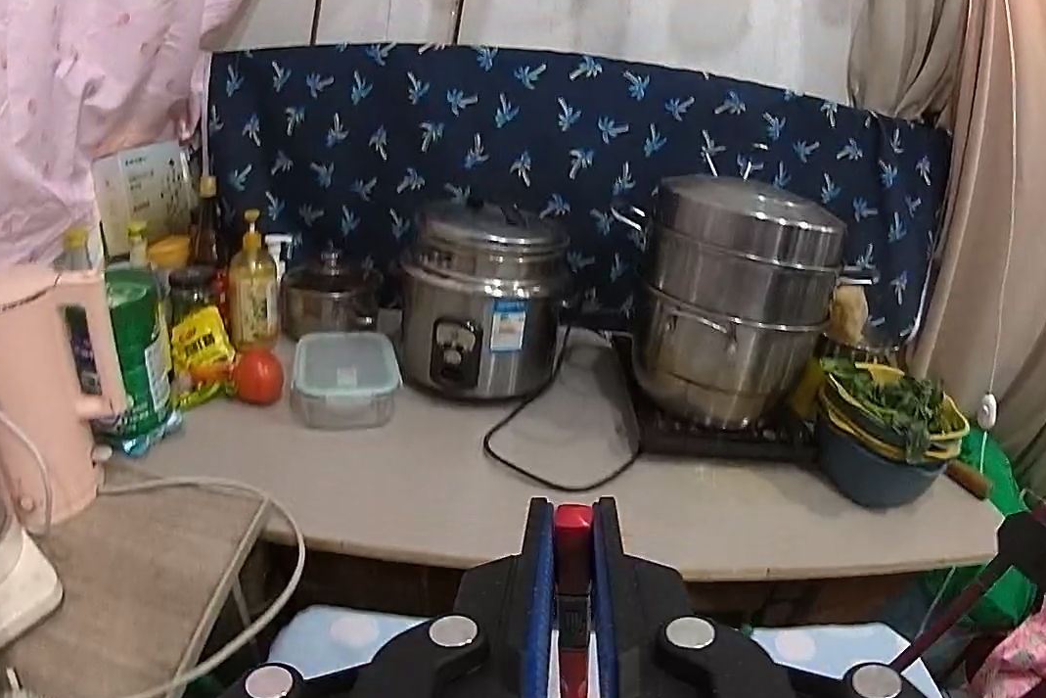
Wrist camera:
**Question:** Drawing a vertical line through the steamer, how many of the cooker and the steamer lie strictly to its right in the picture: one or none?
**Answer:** none

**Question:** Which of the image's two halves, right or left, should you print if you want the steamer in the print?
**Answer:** right

